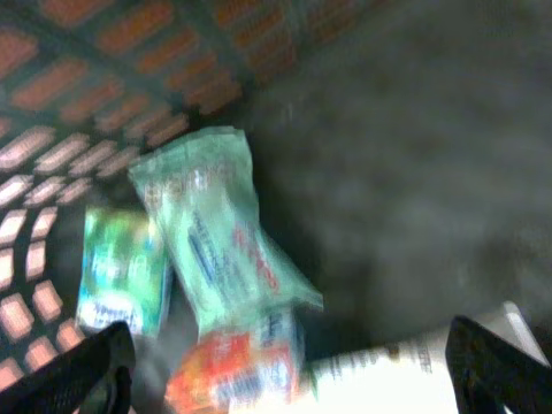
- What forward advance puts the fingertips level with the green packet near <242, 280> (cm)? Return JSON.
- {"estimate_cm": 9.3}
- Left/right offset of the green packet near <242, 280> with respect to the end effector (cm)? Return JSON. Positive means right.
- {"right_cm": -2.7}
